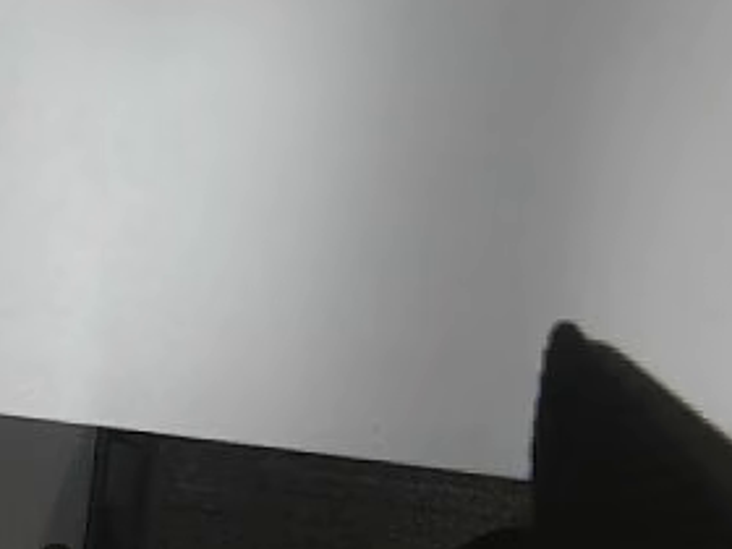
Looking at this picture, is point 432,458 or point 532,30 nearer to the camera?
point 532,30

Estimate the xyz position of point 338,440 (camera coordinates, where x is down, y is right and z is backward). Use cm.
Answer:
(3.9, -0.7, -30.8)

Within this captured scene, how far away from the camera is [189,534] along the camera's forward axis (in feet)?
4.229

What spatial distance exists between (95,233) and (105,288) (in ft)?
0.044

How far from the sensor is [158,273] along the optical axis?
0.948 ft

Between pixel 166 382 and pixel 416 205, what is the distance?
0.071 metres

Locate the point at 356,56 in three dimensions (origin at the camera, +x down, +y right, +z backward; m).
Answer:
(-0.047, -0.002, -0.276)

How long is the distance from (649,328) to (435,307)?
49mm

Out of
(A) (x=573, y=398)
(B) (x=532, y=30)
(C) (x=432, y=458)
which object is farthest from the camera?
(C) (x=432, y=458)

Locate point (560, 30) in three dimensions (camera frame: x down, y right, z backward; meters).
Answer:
(-0.052, 0.041, -0.279)

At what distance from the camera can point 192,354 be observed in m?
0.297

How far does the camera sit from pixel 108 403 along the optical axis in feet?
0.982

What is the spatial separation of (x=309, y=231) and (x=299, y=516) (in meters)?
1.036

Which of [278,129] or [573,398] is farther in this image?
[278,129]

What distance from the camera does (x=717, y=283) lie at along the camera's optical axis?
0.991ft

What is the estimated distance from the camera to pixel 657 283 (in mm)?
301

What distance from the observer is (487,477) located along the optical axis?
1.036ft

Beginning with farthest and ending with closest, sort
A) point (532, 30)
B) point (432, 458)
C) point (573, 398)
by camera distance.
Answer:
point (432, 458), point (532, 30), point (573, 398)

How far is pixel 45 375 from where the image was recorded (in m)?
0.295

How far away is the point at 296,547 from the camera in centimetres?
130.5

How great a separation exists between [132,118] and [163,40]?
0.019 meters

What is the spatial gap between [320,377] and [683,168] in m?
0.093

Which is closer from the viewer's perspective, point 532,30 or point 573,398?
point 573,398
